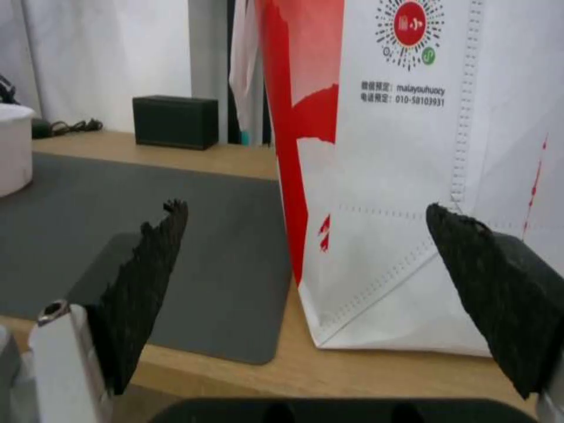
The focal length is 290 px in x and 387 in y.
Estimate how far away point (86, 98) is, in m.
0.94
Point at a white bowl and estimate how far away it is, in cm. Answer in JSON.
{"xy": [16, 169], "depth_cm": 48.9}
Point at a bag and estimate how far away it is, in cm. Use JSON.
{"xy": [410, 104], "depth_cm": 19.8}
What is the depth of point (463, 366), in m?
0.24
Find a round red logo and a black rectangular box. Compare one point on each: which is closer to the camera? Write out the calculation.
Round red logo: pixel (410, 21), depth ≈ 19.1 cm
Black rectangular box: pixel (167, 121), depth ≈ 77.3 cm
Compare the depths: 19.1 < 77.3
Answer: round red logo
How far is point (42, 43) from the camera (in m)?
0.92
